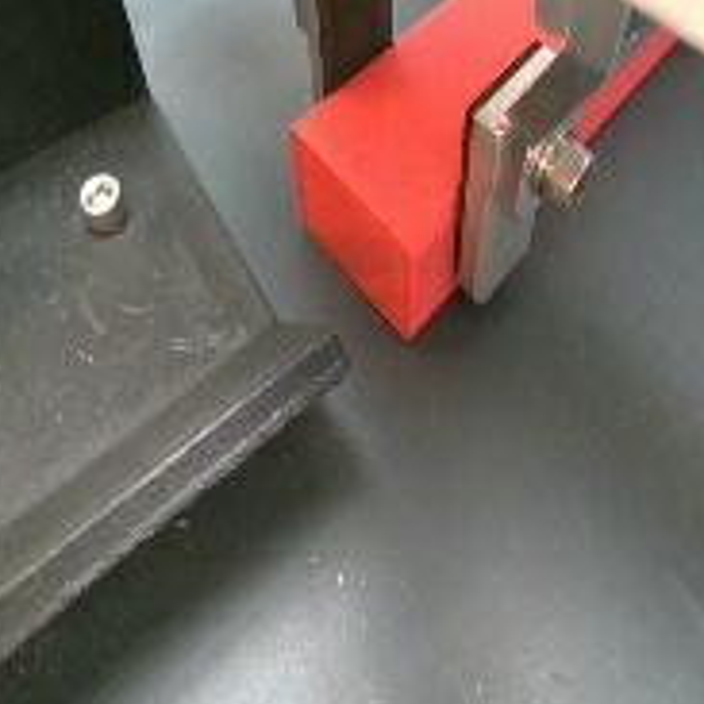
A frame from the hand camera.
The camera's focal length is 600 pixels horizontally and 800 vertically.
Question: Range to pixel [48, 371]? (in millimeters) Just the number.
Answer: 133

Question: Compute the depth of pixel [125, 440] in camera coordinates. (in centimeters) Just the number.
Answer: 12.5

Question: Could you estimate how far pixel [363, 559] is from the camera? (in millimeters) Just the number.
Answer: 122

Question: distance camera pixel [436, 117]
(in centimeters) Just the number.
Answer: 13.1

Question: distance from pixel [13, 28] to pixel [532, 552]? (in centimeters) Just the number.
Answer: 14.3

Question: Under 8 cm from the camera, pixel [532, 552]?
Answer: No

